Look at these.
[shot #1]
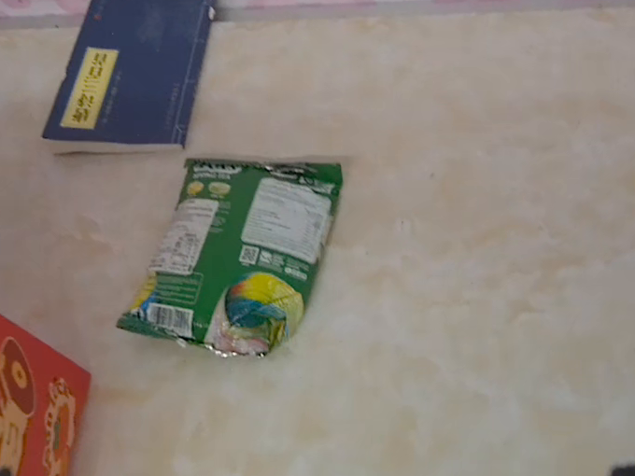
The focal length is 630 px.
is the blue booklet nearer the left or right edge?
left
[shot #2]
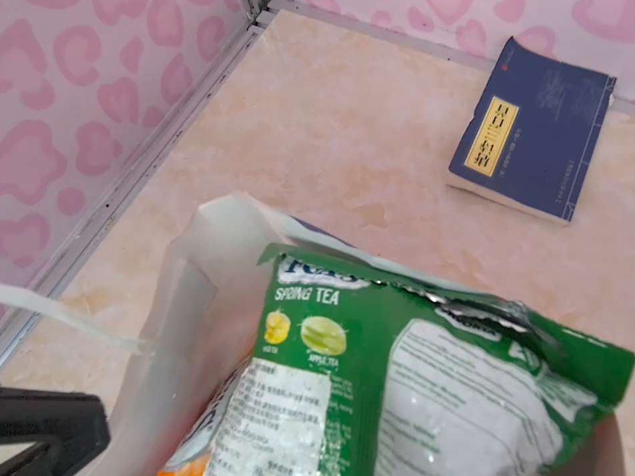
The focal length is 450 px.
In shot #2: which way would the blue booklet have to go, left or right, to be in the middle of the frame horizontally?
left
